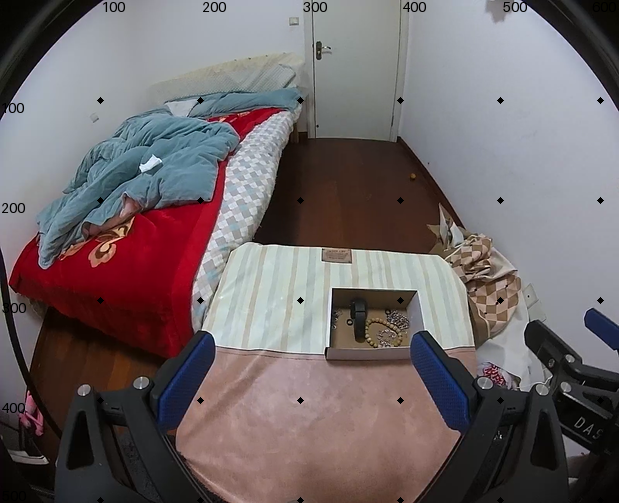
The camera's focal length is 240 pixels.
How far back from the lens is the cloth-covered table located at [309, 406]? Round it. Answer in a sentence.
Looking through the camera, the cloth-covered table located at [309, 406] is about 37 centimetres away.

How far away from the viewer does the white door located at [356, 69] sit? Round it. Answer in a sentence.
The white door located at [356, 69] lies at roughly 161 centimetres from the camera.

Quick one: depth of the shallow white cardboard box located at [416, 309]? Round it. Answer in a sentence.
By my estimate, the shallow white cardboard box located at [416, 309] is 43 centimetres from the camera.

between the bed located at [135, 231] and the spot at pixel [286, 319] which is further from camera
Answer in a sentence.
Ranking the bed located at [135, 231] and the spot at pixel [286, 319] by depth, the farther comes out as the bed located at [135, 231].

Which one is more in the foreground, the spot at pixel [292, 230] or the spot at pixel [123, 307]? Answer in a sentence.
Between the spot at pixel [123, 307] and the spot at pixel [292, 230], the nearer to the camera turns out to be the spot at pixel [123, 307].

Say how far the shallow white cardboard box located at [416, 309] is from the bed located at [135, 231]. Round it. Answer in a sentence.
The bed located at [135, 231] lies at a distance from the shallow white cardboard box located at [416, 309] of about 79 centimetres.

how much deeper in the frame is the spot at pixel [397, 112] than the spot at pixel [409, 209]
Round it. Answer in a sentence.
The extra depth of the spot at pixel [397, 112] over the spot at pixel [409, 209] is 48 centimetres.

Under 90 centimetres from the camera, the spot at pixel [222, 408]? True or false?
True.

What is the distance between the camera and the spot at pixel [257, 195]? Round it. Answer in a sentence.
The spot at pixel [257, 195] sits 77 centimetres from the camera.

